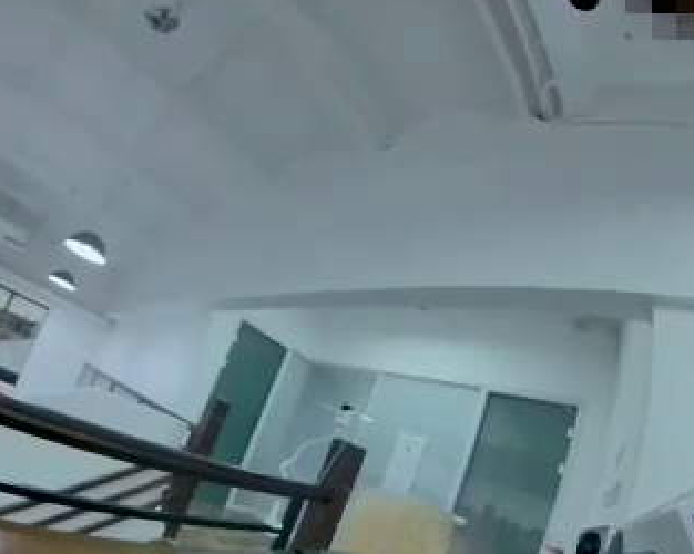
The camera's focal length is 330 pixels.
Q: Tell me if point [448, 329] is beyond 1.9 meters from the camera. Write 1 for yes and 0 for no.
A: 1
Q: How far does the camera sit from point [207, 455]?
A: 2.27 meters.
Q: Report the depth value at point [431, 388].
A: 3.57 meters.
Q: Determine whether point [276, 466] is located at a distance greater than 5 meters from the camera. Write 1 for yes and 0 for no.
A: 0
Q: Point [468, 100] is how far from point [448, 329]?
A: 2.35 meters.
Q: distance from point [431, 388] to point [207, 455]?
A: 2.46 meters.
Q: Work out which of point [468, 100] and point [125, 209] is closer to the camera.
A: Point [468, 100].
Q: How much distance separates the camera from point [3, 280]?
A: 4.50 meters.
